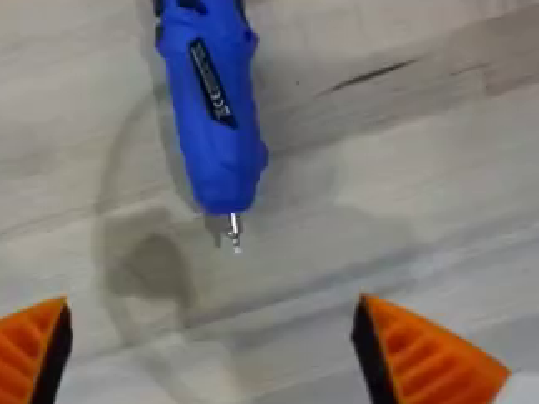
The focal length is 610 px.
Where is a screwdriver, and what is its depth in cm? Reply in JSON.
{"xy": [205, 37], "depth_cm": 32.5}
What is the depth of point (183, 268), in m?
0.388
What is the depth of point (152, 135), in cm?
37.2
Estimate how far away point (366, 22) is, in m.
0.367
